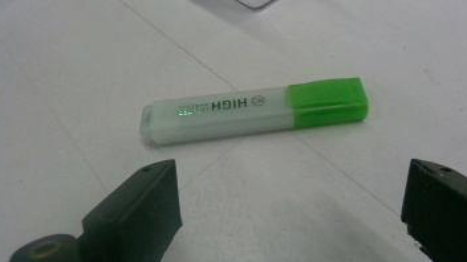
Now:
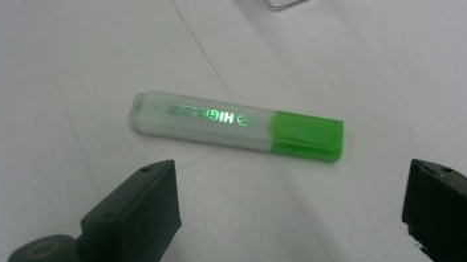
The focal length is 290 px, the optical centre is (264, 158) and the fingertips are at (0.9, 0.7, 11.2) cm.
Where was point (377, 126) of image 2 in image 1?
[392, 77]
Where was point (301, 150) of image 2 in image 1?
[326, 114]
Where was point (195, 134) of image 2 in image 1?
[212, 128]
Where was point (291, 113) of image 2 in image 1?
[303, 83]
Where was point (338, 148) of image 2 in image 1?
[364, 101]
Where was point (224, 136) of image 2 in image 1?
[243, 122]
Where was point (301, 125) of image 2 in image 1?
[318, 89]
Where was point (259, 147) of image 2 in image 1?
[282, 123]
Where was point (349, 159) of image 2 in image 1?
[377, 114]
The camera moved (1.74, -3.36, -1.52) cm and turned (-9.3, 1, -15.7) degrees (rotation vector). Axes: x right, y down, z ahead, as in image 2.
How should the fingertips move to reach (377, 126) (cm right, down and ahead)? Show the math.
Match in image 1: (392, 77)
Lens distortion: small
Corrected for the turn = (392, 77) rotated by (9.3, -1, 15.7) degrees = (417, 65)
Parallax in y = 65 - 126 = -61 px
Pixels from centre = 65 - 158 = -93 px
Depth = (focal length · move down - pixels from centre · move ahead) / parallax = (290 · (-3.36) - (-93) · (-1.52)) / (-61) = (-974.4 - 141.36) / (-61) = -1115.76 / (-61) = 18.3 cm
Right of the camera = (x - centre x) · depth / focal length = (377 - 264) · 18.3 / 290 = 7.1 cm
Down from the camera = (y - centre y) · depth / focal length = (126 - 158) · 18.3 / 290 = -2.0 cm
From the fingertips = (right, down, depth) - fingertips = (7.1, -2.0, 18.3) - (0.9, 0.7, 11.2) = (6.2, -2.7, 7.1) cm
Between the fingers? no
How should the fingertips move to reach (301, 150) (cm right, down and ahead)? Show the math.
Match in image 1: (326, 114)
Lens distortion: small
Corrected for the turn = (326, 114) rotated by (9.3, -1, 15.7) degrees = (339, 84)
Parallax in y = 84 - 150 = -66 px
Pixels from centre = 84 - 158 = -74 px
Depth = (focal length · move down - pixels from centre · move ahead) / parallax = (290 · (-3.36) - (-74) · (-1.52)) / (-66) = (-974.4 - 112.48) / (-66) = -1086.88 / (-66) = 16.5 cm
Right of the camera = (x - centre x) · depth / focal length = (301 - 264) · 16.5 / 290 = 2.1 cm
Down from the camera = (y - centre y) · depth / focal length = (150 - 158) · 16.5 / 290 = -0.5 cm
From the fingertips = (right, down, depth) - fingertips = (2.1, -0.5, 16.5) - (0.9, 0.7, 11.2) = (1.2, -1.2, 5.3) cm
Between the fingers? no
